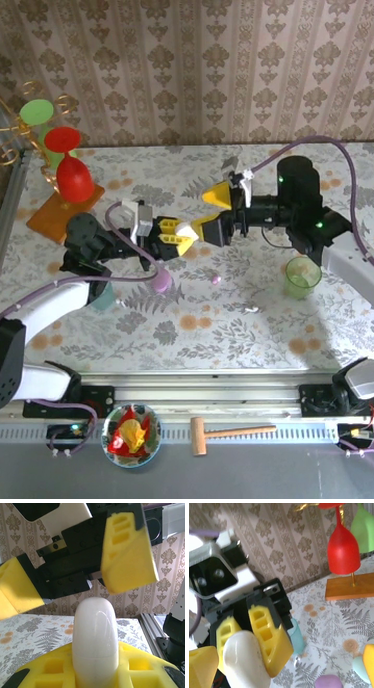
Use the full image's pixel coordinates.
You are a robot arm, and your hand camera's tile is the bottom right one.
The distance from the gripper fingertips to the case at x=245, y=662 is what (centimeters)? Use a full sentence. Distance from the claw tips to the case at x=245, y=662 is estimated at 3.1 centimeters.
